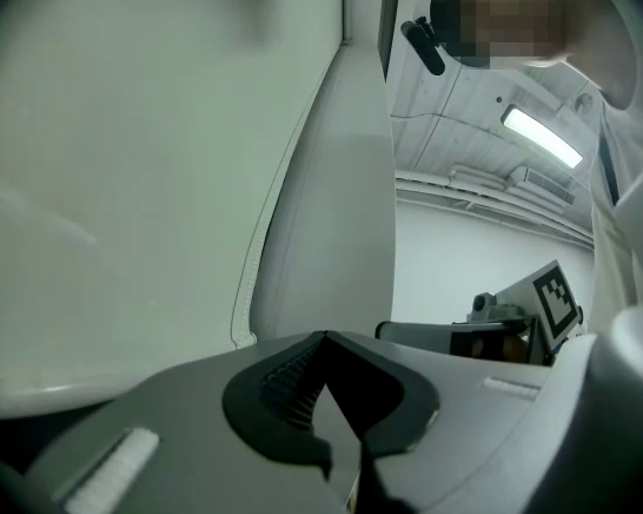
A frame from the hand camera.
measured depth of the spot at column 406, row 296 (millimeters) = 1859
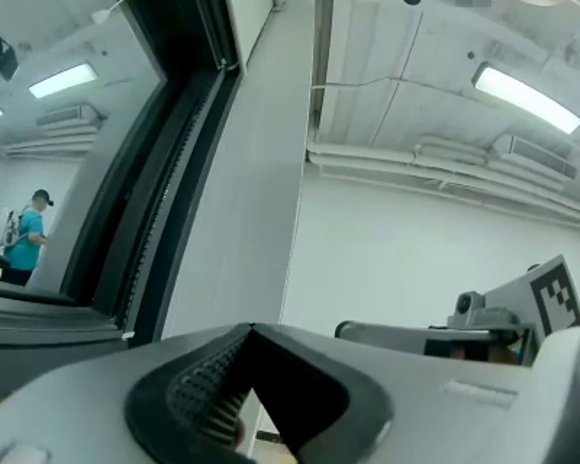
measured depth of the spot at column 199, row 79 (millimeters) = 507
